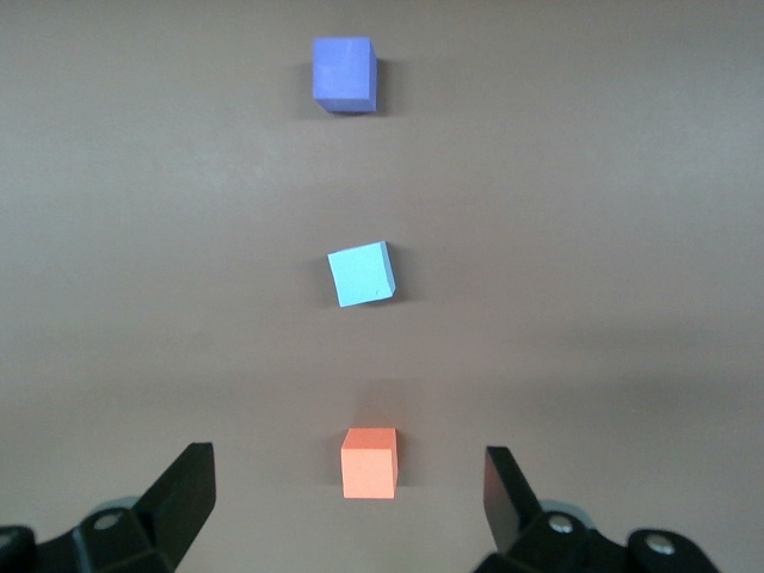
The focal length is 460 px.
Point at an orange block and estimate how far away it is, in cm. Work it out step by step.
Position in the image: (370, 453)
Edge pixels: (369, 429), (369, 498)
Size in the image = 498 - 429 = 69 px
True size ~ 8.1 cm
Distance = focal length * true size / size in the image = 460 * 8.1 / 69 = 54.0 cm
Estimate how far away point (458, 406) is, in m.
0.58
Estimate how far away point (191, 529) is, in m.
0.13
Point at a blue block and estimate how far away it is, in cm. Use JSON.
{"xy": [343, 60], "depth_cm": 47.5}
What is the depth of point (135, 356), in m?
0.61
